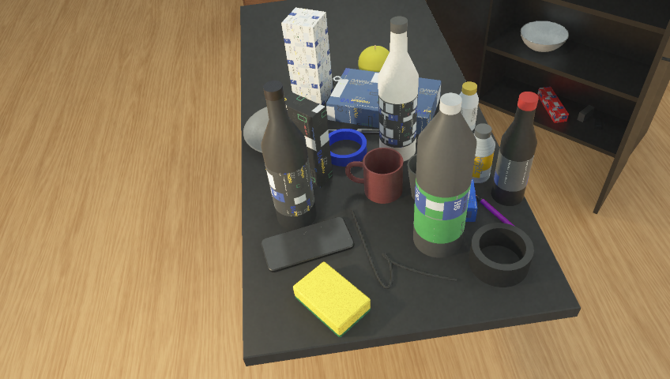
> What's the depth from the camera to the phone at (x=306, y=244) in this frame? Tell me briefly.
Somewhere near 1.00 m.
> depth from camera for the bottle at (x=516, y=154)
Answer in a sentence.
The depth is 0.94 m.
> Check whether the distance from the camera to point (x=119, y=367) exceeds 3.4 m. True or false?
False
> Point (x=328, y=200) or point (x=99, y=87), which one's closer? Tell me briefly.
Looks like point (x=328, y=200).
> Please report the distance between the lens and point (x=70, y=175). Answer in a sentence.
I'd estimate 2.14 m.
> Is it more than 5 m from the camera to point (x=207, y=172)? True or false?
False
